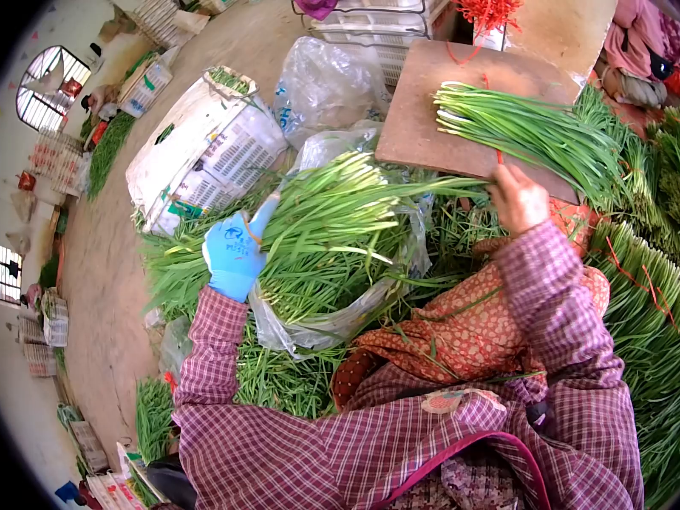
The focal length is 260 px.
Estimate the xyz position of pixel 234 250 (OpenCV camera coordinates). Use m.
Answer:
(-0.135, -0.006, 0.315)

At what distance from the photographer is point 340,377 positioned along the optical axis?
491mm

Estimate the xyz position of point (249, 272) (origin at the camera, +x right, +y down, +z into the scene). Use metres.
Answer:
(-0.121, 0.023, 0.332)

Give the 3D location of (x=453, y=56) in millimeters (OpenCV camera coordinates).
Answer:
(263, -486, 454)

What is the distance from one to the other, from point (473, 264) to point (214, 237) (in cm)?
57.7

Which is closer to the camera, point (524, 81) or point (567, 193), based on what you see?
point (567, 193)

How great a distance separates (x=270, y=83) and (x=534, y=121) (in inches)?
50.78

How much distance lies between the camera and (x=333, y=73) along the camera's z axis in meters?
0.735

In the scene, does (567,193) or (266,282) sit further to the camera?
(266,282)

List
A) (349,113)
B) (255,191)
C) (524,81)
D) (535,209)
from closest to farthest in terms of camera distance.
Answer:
(535,209) < (524,81) < (349,113) < (255,191)

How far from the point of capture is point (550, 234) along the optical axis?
248 mm

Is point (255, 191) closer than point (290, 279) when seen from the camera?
No

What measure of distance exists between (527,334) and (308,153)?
0.548 m

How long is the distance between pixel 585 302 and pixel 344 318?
492 millimetres

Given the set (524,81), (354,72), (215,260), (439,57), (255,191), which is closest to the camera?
(215,260)

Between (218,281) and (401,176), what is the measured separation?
0.449m

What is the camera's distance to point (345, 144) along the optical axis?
19.99 inches

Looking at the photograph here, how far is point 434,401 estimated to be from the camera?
271 millimetres

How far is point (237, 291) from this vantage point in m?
0.330

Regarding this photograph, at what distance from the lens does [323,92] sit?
827mm

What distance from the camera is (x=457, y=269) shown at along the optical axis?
0.603 metres

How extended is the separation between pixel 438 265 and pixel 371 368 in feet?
0.972

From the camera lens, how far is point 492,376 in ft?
1.142
